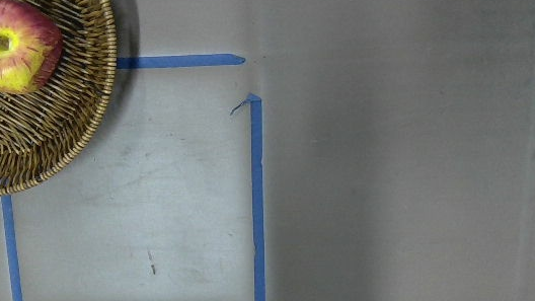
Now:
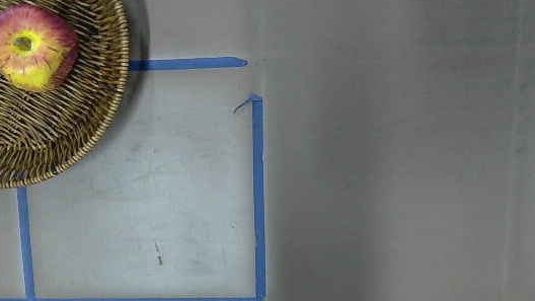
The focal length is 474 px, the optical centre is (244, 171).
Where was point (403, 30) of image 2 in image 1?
[414, 25]
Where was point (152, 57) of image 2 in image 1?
[142, 54]
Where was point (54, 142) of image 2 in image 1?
[38, 146]
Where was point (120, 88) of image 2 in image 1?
[107, 90]
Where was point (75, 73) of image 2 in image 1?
[60, 72]
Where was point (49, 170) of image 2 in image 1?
[32, 177]
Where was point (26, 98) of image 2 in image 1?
[8, 99]
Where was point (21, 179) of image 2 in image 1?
[4, 187]
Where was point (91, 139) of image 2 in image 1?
[77, 144]
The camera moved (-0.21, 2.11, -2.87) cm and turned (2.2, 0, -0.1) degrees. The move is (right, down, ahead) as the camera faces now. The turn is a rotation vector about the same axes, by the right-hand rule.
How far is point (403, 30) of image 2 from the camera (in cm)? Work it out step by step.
Match in image 1: (414, 25)
Lens distortion: small
Without the rotation = (414, 25) rotated by (-2.2, 0, 0.1) degrees = (412, 45)
Parallax in y = 45 - 30 = 15 px
Pixels from centre = 45 - 171 = -126 px
Depth = (focal length * move down - pixels from centre * move ahead) / parallax = (474 * 2.11 - (-126) * (-2.87)) / 15 = (1000.14 - 361.62) / 15 = 638.52 / 15 = 42.6 cm
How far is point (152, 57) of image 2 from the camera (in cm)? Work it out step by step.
Match in image 1: (142, 54)
Lens distortion: small
Without the rotation = (142, 54) rotated by (-2.2, 0, 0.1) degrees = (143, 73)
Parallax in y = 73 - 57 = 16 px
Pixels from centre = 73 - 171 = -98 px
Depth = (focal length * move down - pixels from centre * move ahead) / parallax = (474 * 2.11 - (-98) * (-2.87)) / 16 = (1000.14 - 281.26) / 16 = 718.88 / 16 = 44.9 cm
